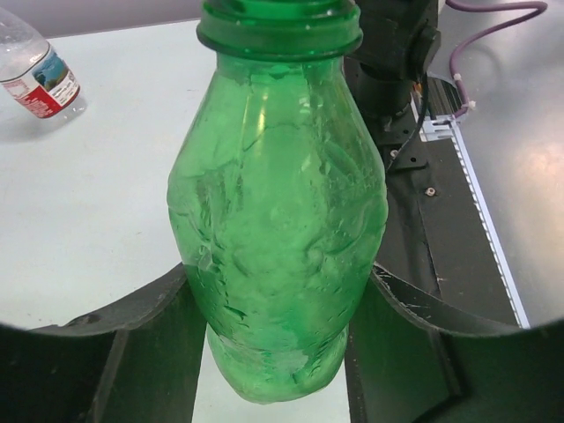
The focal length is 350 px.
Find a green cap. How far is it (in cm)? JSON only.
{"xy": [259, 30], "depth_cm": 6.6}
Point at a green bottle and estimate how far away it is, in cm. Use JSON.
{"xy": [278, 206], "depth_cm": 7.9}
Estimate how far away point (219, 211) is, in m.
0.083
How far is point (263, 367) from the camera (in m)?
0.120
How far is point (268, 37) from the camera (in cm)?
6.6
